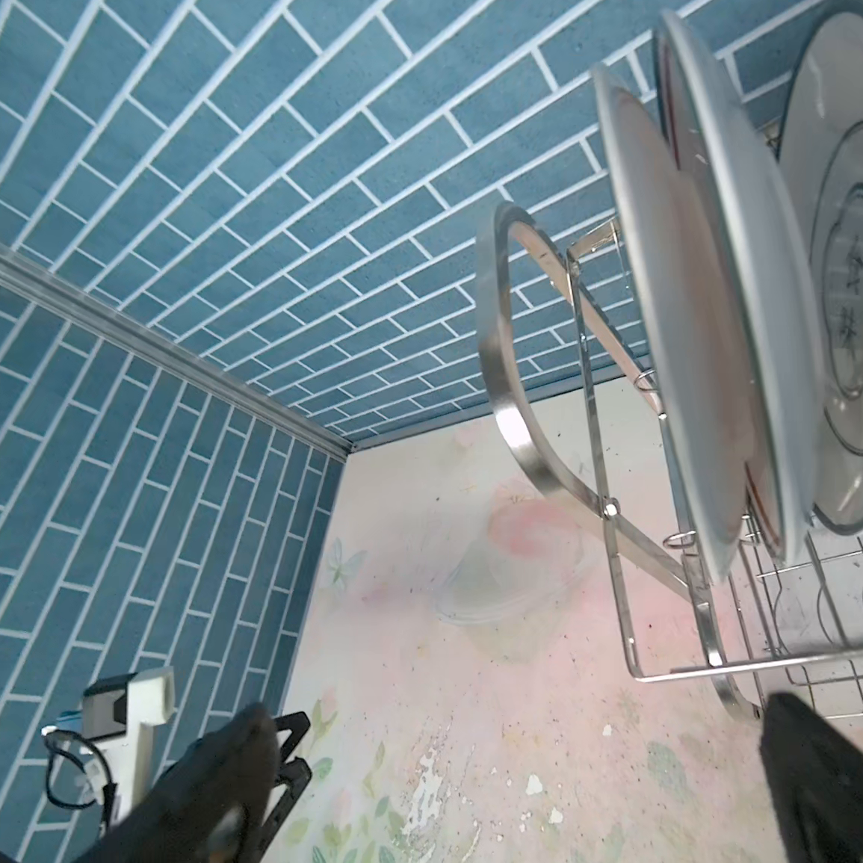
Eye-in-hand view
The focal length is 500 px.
Prompt: Do you know how far the fingertips are from the top plate at <857, 139> in centimetres? Just the number.
Response: 20.2

